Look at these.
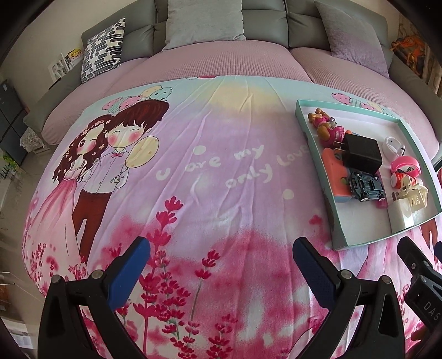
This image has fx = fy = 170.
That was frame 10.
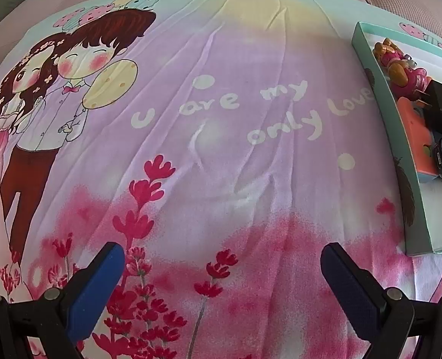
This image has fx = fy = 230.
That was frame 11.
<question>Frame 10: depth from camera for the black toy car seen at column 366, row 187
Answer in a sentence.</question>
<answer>From the lens, the black toy car seen at column 366, row 187 is about 14.1 centimeters away.</answer>
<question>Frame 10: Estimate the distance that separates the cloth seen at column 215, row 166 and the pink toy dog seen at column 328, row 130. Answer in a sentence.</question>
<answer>The actual distance between the cloth seen at column 215, row 166 and the pink toy dog seen at column 328, row 130 is close to 16.3 centimeters.</answer>
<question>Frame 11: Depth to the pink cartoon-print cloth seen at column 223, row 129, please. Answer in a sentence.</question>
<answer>The estimated depth of the pink cartoon-print cloth seen at column 223, row 129 from the camera is 17.1 centimeters.</answer>
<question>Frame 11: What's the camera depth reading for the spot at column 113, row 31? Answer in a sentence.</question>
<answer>Along the camera's viewing axis, the spot at column 113, row 31 is 23.1 centimeters out.</answer>
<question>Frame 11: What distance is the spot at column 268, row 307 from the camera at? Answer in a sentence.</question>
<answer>The estimated depth of the spot at column 268, row 307 from the camera is 12.2 centimeters.</answer>
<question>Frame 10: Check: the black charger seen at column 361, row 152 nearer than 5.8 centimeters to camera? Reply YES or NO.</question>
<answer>NO</answer>
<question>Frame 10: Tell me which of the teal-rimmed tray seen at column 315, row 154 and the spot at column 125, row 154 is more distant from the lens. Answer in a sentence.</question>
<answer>Comparing the spot at column 125, row 154 and the teal-rimmed tray seen at column 315, row 154, the more distant object is the spot at column 125, row 154.</answer>
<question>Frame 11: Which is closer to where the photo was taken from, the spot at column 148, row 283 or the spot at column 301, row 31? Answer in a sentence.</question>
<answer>The spot at column 148, row 283 and the spot at column 301, row 31 differ in depth, and the closer of them is the spot at column 148, row 283.</answer>
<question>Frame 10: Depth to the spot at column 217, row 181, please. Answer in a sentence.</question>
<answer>The distance from the camera to the spot at column 217, row 181 is 20.9 centimeters.</answer>
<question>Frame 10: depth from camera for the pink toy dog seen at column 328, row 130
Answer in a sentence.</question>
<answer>Relative to the camera, the pink toy dog seen at column 328, row 130 sits at a depth of 18.3 centimeters.</answer>
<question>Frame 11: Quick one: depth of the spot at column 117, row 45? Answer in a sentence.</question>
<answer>The spot at column 117, row 45 appears at a camera distance of 21.9 centimeters.</answer>
